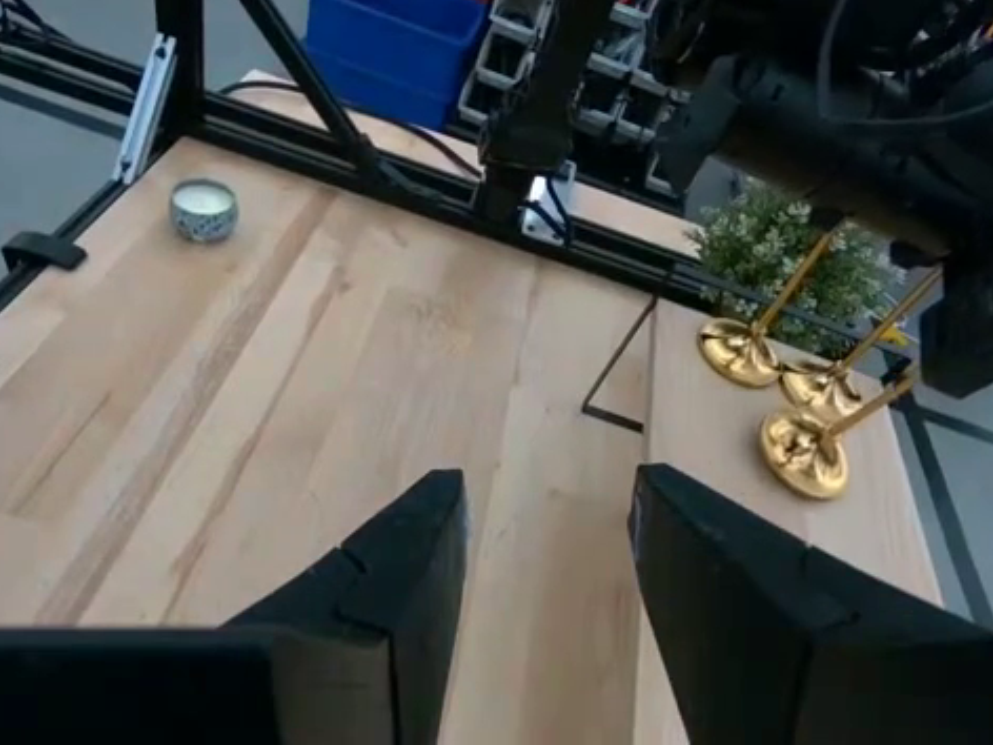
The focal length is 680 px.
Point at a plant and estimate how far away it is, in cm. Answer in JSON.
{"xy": [754, 238], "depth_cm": 61.8}
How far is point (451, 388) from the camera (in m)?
0.622
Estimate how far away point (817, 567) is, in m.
0.068
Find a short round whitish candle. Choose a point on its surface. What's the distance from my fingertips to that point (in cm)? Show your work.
Where the fingertips would meet: pixel (547, 489), depth ≈ 10.9 cm
Short round whitish candle: pixel (203, 198), depth ≈ 64.8 cm
Forward = object depth − fingertip depth = 64.8 − 10.9 = 53.9 cm
Right of the fingertips ≈ -27.6 cm
Down from the fingertips ≈ -18.5 cm
Straight-line distance = √(forward² + right² + down²) = √(53.9² + (-27.6)² + (-18.5)²) = 63.3 cm
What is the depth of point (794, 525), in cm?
42.4
